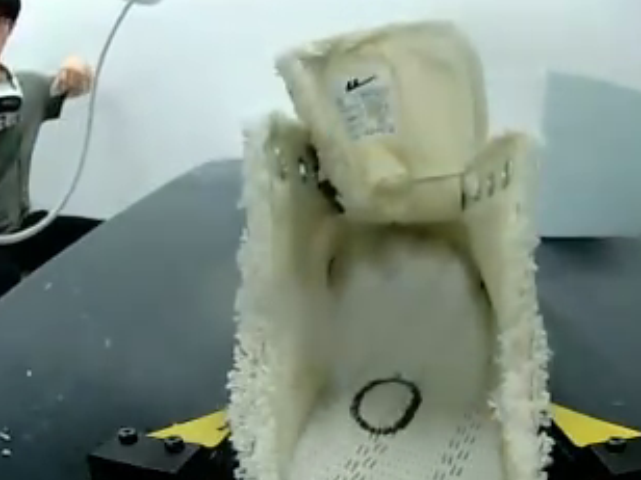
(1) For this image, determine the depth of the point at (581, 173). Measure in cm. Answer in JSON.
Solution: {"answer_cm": 32.0}
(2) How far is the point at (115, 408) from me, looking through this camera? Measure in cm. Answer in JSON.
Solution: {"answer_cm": 15.1}
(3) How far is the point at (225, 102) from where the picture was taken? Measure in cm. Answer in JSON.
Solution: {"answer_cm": 124.9}
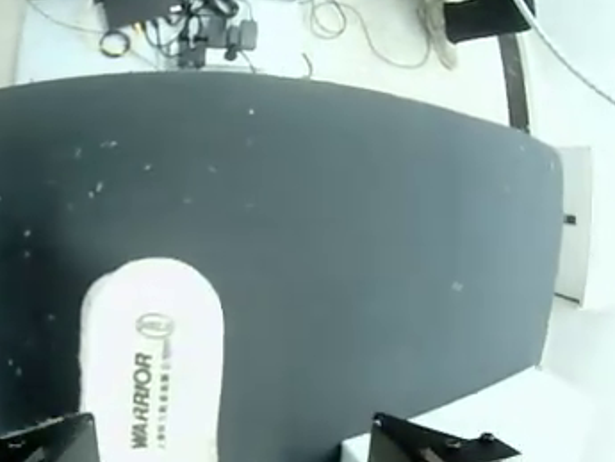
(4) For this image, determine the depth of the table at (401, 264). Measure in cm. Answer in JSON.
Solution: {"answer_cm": 39.5}
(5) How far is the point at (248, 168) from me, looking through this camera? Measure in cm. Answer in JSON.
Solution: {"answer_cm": 32.7}
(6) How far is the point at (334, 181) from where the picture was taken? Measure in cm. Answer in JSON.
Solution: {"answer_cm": 35.9}
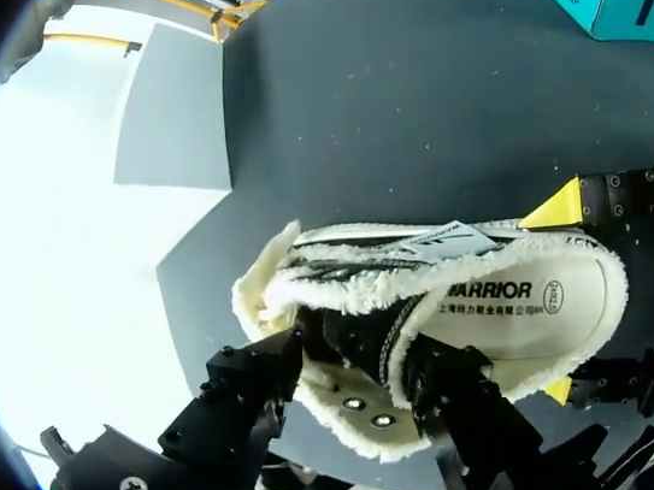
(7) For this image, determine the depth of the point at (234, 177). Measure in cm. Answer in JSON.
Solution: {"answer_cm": 27.7}
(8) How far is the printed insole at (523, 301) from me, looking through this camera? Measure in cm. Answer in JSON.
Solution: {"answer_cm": 10.0}
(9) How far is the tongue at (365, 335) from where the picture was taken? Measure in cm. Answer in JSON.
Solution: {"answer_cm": 10.3}
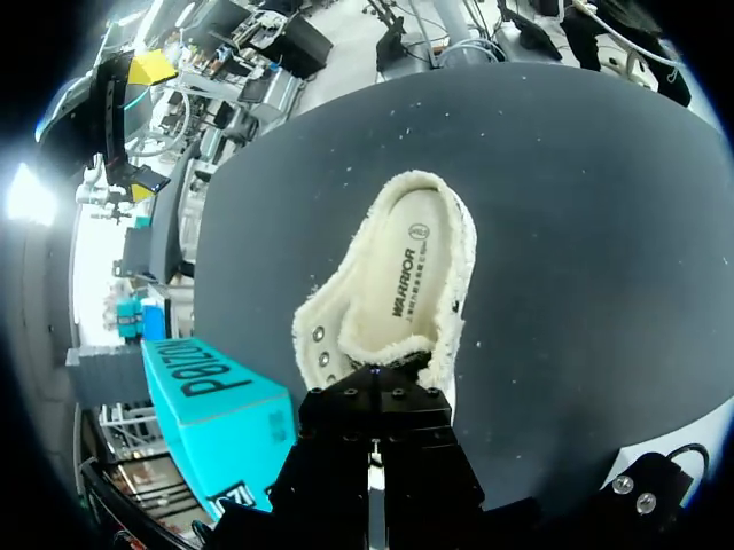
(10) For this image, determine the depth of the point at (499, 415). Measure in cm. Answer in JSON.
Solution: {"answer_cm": 15.8}
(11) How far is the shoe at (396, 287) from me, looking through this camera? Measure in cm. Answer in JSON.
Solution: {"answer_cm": 16.2}
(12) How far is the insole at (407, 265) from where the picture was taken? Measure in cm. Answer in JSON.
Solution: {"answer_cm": 16.7}
